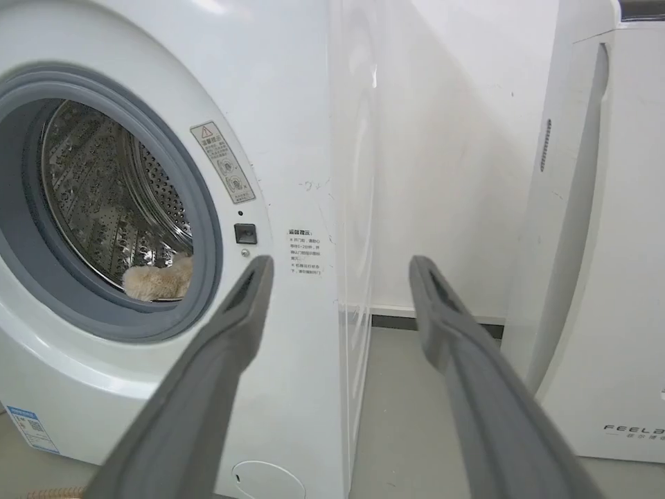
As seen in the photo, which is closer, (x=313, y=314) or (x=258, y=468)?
(x=313, y=314)

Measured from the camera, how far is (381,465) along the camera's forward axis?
0.62 meters

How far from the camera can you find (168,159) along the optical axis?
0.34 metres

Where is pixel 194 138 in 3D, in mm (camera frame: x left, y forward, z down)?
(132, 328, -107)

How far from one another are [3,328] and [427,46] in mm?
887

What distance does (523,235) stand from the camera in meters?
0.62

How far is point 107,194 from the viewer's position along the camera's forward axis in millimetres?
649

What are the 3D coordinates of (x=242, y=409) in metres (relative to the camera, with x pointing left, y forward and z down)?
(0.116, 0.445, 0.209)

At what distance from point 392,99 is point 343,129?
495 millimetres

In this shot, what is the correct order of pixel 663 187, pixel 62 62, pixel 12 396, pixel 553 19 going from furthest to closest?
pixel 553 19, pixel 12 396, pixel 663 187, pixel 62 62

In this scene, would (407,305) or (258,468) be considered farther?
(407,305)

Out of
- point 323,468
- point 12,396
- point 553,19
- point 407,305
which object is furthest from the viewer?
point 407,305

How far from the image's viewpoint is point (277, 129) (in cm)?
29.0

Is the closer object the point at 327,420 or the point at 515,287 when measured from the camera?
the point at 327,420

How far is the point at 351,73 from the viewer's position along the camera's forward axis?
0.35 meters

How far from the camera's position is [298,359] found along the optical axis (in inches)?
15.31

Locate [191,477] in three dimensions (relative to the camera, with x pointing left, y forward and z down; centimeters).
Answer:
(2.4, 5.7, 3.8)

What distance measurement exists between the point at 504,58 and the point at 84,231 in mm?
870

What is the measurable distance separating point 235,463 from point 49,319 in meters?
0.34

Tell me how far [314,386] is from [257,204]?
0.725ft

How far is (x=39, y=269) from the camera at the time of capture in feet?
1.56

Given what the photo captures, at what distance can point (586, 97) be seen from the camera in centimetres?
40.4

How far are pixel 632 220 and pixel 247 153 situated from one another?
452 mm
